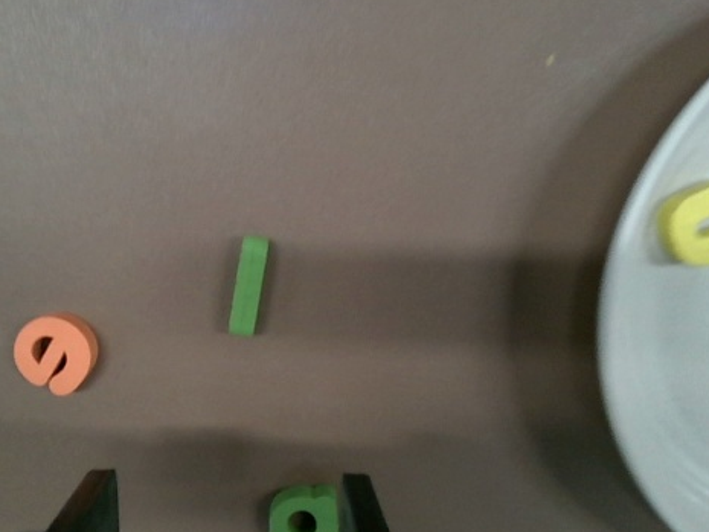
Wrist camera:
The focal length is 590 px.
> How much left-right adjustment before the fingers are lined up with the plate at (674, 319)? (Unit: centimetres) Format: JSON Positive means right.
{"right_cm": 14}
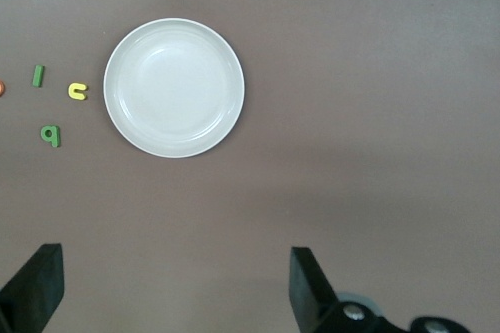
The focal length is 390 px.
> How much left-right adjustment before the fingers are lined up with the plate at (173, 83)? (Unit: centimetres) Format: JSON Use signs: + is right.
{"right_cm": -3}
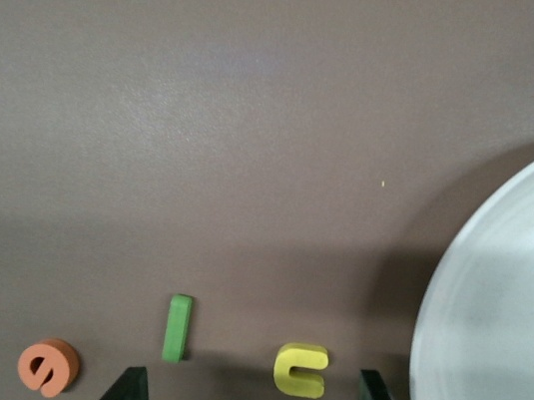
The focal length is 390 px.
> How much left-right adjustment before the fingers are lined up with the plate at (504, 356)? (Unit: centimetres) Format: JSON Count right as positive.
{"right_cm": 11}
